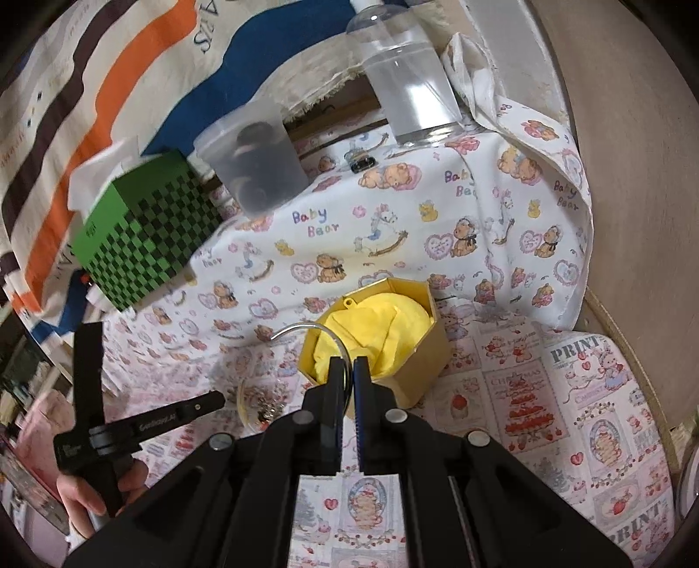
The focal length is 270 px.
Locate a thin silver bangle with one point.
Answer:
(340, 343)

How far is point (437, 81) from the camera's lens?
0.166 metres

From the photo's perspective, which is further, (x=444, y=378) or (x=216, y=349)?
(x=216, y=349)

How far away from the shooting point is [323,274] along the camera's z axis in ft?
0.859

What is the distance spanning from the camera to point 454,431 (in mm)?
156

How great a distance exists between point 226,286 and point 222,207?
131mm

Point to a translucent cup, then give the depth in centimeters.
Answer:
(254,162), 21.1 centimeters

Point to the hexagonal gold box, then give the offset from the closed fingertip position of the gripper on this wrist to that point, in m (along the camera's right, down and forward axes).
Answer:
[426, 367], offset (0.053, 0.014, 0.045)

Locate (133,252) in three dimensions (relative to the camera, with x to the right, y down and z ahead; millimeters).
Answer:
(-239, -47, 224)

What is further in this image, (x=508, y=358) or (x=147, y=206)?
(x=147, y=206)

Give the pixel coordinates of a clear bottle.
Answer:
[406, 88]

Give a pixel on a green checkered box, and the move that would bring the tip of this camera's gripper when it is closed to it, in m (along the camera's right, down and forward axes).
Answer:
(149, 232), offset (-0.206, -0.101, 0.086)

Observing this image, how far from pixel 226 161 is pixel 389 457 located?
0.253 meters

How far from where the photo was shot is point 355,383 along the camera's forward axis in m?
0.101

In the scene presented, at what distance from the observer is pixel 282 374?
0.899 feet

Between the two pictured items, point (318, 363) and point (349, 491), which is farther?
point (318, 363)

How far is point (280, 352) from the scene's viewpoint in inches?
11.81

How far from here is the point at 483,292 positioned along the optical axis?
0.256 meters

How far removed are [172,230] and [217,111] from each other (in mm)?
152

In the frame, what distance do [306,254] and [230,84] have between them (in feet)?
0.741

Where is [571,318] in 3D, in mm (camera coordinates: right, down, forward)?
(257, 27, 227)

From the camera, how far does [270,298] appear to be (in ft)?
0.930
